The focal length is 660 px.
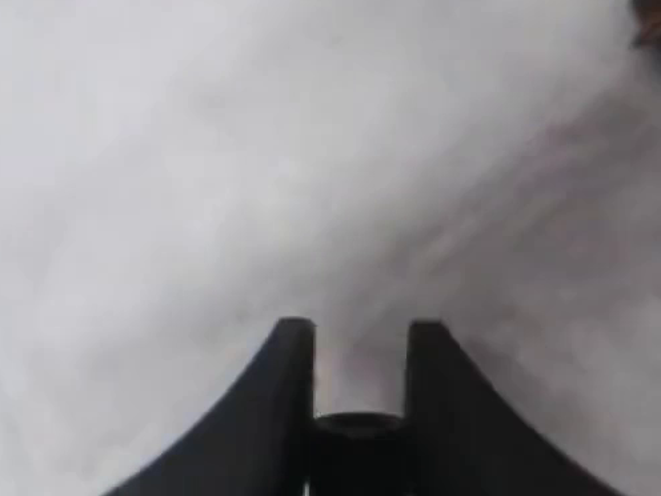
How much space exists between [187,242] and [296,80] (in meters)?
0.042

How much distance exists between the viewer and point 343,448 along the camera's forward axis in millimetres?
97

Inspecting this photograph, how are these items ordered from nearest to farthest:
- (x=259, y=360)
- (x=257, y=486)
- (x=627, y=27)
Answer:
(x=257, y=486) < (x=259, y=360) < (x=627, y=27)

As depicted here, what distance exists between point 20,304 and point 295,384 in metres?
0.091

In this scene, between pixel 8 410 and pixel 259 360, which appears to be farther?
pixel 8 410

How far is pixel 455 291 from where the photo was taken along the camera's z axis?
5.27 inches

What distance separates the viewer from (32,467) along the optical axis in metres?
0.160

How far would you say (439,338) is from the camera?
0.108m

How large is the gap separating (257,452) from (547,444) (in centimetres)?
3.4

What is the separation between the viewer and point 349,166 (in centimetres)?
13.5

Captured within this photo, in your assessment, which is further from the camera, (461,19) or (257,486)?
(461,19)

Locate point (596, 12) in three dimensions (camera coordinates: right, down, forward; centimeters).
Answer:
(5.1, -4.5, 12.1)

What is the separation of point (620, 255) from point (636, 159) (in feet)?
0.061

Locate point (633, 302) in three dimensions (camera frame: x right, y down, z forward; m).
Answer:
(0.058, 0.010, 0.127)

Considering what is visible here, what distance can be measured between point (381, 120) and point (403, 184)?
1.4cm

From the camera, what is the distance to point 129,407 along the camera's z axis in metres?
0.153

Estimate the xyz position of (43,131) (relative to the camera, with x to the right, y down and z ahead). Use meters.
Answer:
(-0.064, -0.026, 0.149)

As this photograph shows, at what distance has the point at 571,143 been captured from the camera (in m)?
0.125

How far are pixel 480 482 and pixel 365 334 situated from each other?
0.069 metres

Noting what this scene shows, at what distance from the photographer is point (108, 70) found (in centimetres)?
14.4

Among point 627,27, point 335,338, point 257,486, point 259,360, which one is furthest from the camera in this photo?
point 335,338

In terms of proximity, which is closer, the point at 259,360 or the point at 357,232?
the point at 259,360

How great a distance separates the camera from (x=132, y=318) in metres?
0.150
